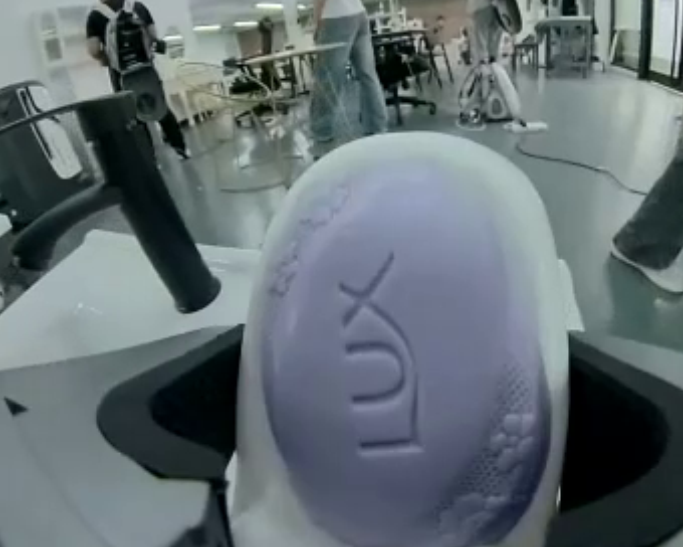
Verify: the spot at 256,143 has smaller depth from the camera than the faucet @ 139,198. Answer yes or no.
No
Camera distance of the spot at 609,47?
232 centimetres
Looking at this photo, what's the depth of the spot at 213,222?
146 centimetres
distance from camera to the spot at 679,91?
147 centimetres
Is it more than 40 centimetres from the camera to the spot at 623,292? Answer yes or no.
Yes
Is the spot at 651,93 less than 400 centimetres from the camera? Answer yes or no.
Yes
